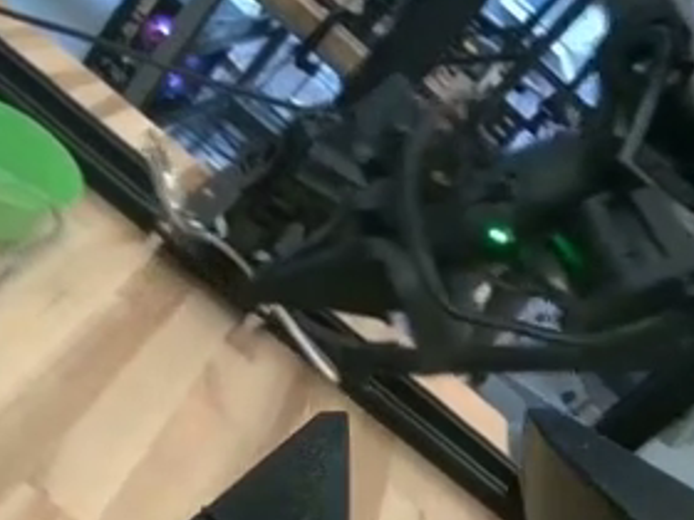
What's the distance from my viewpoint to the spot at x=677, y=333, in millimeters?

roughly 374 mm

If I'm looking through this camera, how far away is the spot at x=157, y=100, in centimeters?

roughly 215.4 cm

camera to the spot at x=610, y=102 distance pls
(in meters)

roughly 0.392 m

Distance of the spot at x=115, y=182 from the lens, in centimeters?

roughly 69.8 cm

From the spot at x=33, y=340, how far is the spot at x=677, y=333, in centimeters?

roughly 38.5 cm

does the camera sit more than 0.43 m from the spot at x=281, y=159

yes

